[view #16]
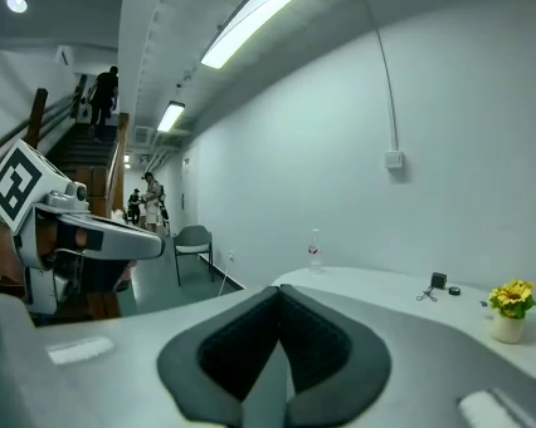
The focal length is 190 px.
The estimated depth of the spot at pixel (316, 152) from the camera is 1.37m.
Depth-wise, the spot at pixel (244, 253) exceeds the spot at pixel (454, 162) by 1.59m.
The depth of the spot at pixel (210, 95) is 2.37m.
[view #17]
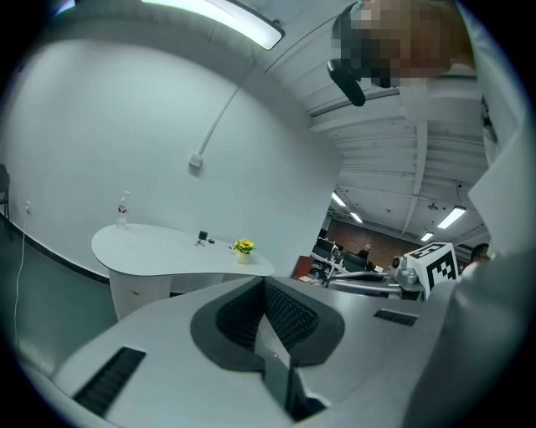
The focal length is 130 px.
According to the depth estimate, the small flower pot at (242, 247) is 0.82m from the camera.
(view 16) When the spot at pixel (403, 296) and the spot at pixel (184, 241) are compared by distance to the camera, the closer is the spot at pixel (403, 296).
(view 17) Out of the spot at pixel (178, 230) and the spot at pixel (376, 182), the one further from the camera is the spot at pixel (376, 182).
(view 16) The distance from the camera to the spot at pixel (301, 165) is 1.51m.
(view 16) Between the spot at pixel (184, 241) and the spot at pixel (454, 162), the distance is 2.60m.
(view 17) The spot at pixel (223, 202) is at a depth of 1.05m.
